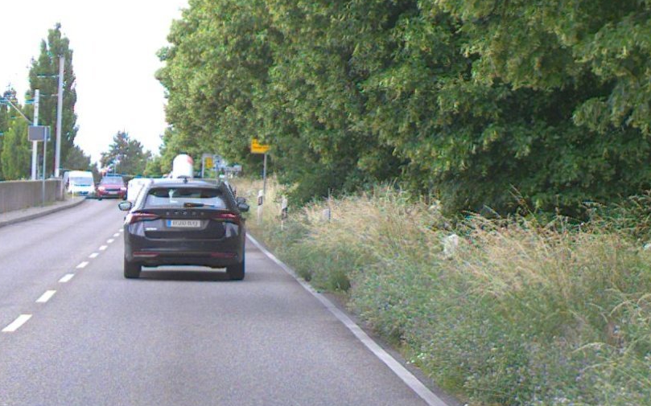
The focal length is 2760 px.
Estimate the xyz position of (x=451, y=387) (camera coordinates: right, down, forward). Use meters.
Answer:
(0.93, 1.35, 20.42)

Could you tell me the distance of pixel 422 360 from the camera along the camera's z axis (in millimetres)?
23480

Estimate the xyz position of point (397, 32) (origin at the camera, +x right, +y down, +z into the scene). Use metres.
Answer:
(0.79, -1.85, 30.22)

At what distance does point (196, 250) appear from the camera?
38572mm

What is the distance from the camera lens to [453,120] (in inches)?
1183

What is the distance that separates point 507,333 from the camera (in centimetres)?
1934

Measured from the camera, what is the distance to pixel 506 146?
29444 mm

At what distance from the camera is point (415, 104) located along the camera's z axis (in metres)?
30.8

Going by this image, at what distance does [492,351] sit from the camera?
18943 mm

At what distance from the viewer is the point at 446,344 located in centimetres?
2196

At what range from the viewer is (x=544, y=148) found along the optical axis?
29.3 meters
